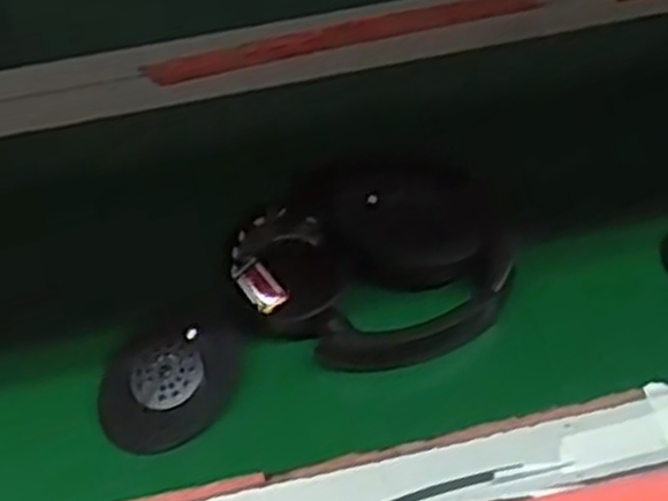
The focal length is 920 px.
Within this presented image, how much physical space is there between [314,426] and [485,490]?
246 millimetres

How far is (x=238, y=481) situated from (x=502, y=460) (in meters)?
0.133

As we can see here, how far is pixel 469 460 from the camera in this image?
457 millimetres

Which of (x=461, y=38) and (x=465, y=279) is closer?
(x=465, y=279)

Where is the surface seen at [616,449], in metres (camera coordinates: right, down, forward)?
(0.142, 0.100, 0.462)

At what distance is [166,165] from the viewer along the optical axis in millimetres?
785

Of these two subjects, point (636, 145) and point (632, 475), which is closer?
point (632, 475)

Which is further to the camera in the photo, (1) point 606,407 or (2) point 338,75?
(2) point 338,75

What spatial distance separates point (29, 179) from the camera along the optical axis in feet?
2.623

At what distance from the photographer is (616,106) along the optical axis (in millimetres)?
730

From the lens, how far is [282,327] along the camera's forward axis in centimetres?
51.8

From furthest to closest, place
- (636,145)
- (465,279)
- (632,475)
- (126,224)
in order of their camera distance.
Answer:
1. (126,224)
2. (636,145)
3. (465,279)
4. (632,475)

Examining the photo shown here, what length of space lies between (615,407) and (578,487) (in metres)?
0.052

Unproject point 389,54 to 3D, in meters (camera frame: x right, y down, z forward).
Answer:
(0.044, -0.153, 0.712)

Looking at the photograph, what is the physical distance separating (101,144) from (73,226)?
0.079 m

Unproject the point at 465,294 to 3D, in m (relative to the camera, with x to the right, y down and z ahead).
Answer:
(0.073, 0.024, 0.510)

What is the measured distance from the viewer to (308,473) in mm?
468

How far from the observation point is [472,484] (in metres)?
0.453

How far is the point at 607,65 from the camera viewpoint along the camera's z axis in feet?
2.453

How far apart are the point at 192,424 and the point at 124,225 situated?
1.144 ft

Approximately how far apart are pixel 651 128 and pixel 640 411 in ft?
0.968

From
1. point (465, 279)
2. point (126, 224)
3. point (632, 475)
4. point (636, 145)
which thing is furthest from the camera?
point (126, 224)

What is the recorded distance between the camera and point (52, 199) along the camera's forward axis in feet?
2.645
